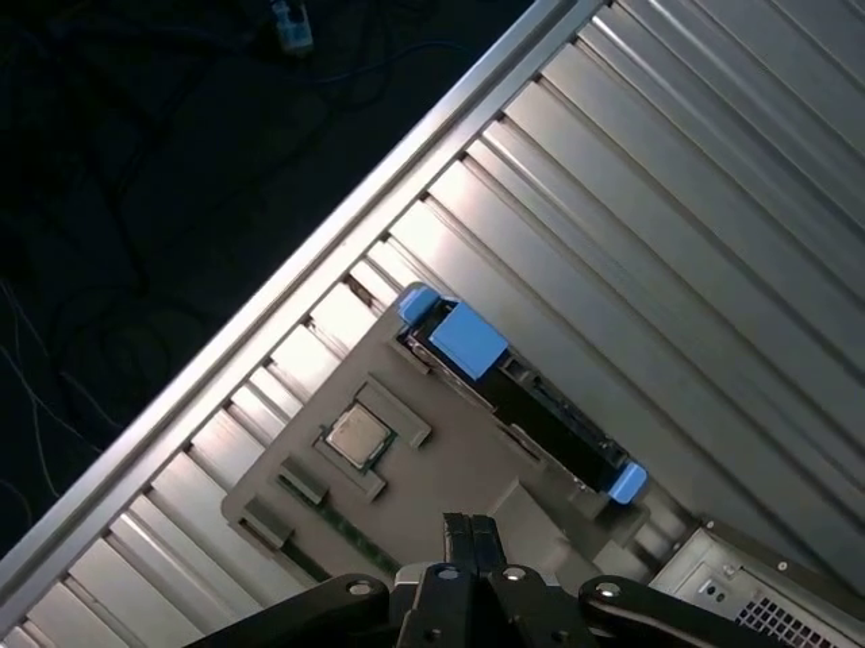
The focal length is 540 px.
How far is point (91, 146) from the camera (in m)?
1.183
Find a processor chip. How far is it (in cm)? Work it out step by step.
Position in the image: (358, 435)
Opposite edges: (338, 419), (378, 453)
Size in pixels = √((378 − 338)² + (453 − 419)²) = 52 px
Physical size ≈ 3.5 cm
Distance = focal length × physical size ÷ size in pixels = 540 × 3.5 ÷ 52 = 36.3 cm
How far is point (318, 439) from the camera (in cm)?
35.1
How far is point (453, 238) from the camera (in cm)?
37.8
